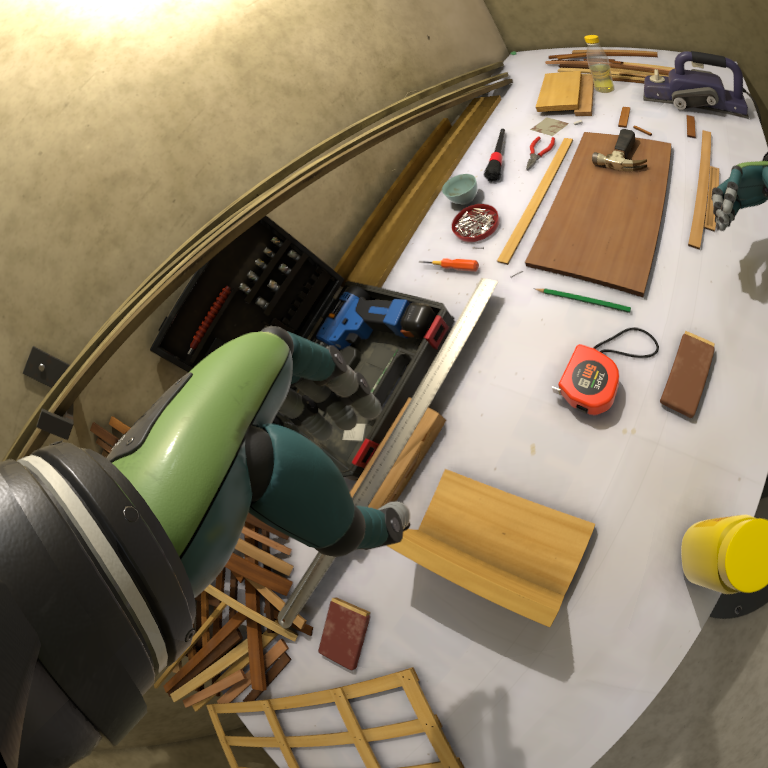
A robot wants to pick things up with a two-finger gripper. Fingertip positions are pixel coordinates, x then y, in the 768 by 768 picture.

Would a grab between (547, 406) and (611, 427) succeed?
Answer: No

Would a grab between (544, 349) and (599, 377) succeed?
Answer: No

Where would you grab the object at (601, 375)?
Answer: [[562, 370], [620, 404]]

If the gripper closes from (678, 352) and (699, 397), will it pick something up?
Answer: No

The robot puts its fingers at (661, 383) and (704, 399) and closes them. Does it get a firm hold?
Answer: Yes

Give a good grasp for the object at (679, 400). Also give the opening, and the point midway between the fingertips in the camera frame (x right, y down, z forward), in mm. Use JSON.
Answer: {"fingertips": [[665, 363], [711, 385]], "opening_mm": 71, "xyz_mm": [381, -12, 339]}

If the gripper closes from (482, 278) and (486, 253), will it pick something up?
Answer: No

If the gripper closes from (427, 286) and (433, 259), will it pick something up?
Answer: No

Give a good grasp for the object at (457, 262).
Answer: [[458, 282], [461, 255]]

